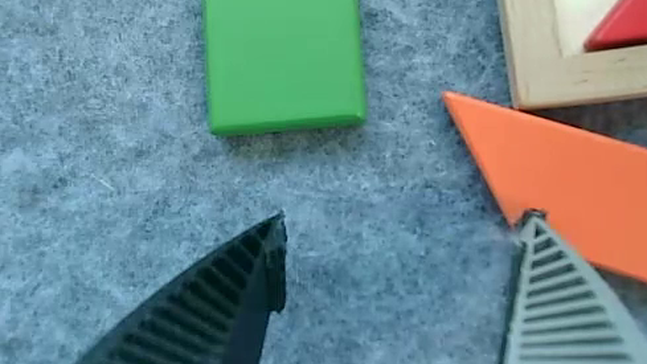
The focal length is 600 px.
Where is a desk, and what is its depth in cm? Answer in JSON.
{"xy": [44, 158], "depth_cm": 14.4}
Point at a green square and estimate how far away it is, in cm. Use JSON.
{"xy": [282, 48], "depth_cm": 12.9}
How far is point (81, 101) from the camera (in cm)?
14.4
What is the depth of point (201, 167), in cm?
13.9
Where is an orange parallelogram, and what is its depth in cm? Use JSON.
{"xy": [603, 197], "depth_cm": 11.7}
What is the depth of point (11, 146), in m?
0.146
